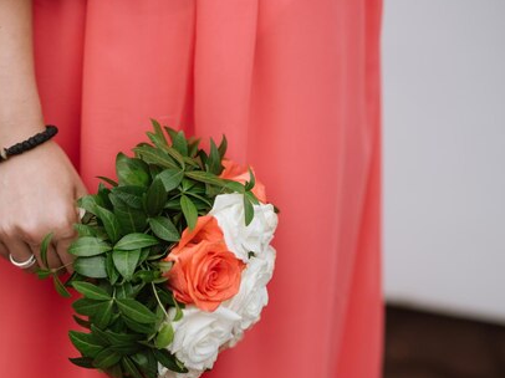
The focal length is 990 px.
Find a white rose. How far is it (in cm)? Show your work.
Position in the image: (251, 292)
Opposite edges: (231, 346), (269, 246)
Apparent size = sqrt((269 - 231)**2 + (346 - 246)**2) = 107 px
Actual size ~ 7.4 cm
Distance = focal length * actual size / apparent size = 990 * 7.4 / 107 = 68.5 cm
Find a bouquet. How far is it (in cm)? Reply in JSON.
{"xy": [136, 251], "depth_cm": 66.4}
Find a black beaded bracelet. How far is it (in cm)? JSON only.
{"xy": [10, 151], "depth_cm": 70.7}
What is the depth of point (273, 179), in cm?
76.8
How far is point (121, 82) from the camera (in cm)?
73.9
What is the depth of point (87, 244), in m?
0.67
